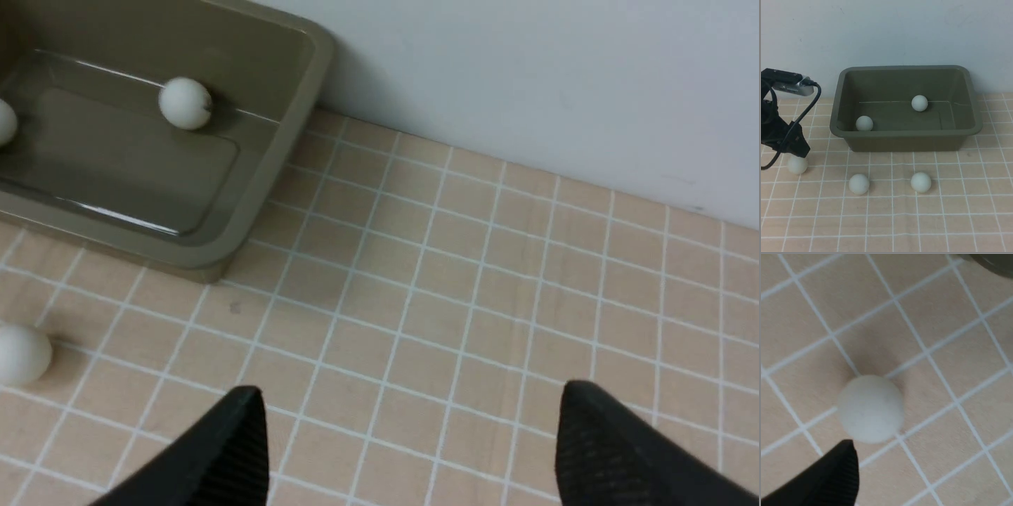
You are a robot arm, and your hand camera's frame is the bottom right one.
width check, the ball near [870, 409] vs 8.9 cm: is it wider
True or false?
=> False
